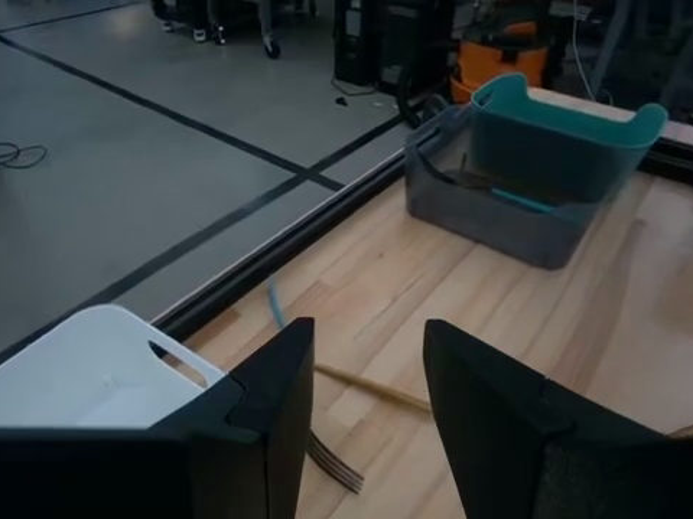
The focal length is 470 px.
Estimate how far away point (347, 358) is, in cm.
37.2
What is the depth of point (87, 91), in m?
2.884
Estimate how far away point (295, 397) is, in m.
0.079
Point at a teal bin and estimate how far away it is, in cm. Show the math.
Location: (556, 153)
Edge pixels: (472, 124), (638, 161)
Span in pixels = sqrt((638 - 472)^2 + (161 - 124)^2) = 170 px
Actual span: about 17.9 cm
Depth = focal length * actual span / span in pixels = 470 * 17.9 / 170 = 49.5 cm
